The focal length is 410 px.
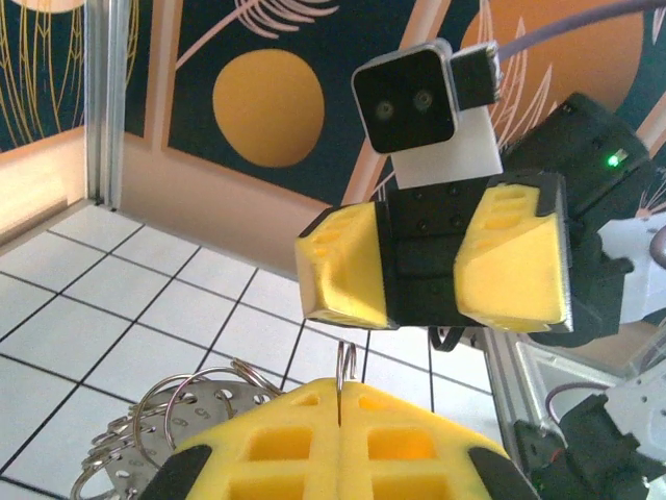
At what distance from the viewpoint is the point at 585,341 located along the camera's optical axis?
0.887 feet

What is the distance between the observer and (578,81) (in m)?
0.549

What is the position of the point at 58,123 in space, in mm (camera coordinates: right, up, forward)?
(-397, 188, 595)

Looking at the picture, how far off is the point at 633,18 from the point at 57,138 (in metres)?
0.793

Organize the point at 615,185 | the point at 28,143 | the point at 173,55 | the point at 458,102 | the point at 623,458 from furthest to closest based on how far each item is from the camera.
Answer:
the point at 173,55 → the point at 28,143 → the point at 623,458 → the point at 615,185 → the point at 458,102

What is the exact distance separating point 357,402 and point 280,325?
0.519 metres

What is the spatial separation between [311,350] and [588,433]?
332 mm

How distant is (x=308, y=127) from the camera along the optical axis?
2.090ft

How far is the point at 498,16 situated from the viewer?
0.526m

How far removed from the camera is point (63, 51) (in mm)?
556

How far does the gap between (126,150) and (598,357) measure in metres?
0.924

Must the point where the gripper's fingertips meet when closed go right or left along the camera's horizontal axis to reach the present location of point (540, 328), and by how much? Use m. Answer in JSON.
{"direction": "right", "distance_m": 0.066}

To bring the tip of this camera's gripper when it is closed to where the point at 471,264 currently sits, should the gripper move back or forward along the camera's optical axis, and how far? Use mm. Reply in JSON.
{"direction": "forward", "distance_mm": 19}

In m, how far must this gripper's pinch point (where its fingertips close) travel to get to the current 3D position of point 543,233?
0.076

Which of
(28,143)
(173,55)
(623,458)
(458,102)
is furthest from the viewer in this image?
(173,55)

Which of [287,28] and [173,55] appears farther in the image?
[173,55]

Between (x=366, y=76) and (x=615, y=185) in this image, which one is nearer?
(x=366, y=76)

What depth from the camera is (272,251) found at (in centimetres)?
75.8

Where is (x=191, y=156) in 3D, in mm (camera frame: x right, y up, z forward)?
(-234, 161, 691)

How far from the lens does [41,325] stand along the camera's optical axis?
1.523 feet

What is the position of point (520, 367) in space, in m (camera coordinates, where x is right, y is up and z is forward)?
(0.315, -0.191, 0.680)

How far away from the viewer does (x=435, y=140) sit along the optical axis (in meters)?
0.184

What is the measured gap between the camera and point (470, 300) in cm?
11.2

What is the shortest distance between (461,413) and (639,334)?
0.403 m

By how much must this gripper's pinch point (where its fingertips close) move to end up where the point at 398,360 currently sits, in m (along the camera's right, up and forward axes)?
(0.097, -0.125, 0.510)

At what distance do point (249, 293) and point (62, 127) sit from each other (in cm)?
36.9

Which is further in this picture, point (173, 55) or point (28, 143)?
point (173, 55)
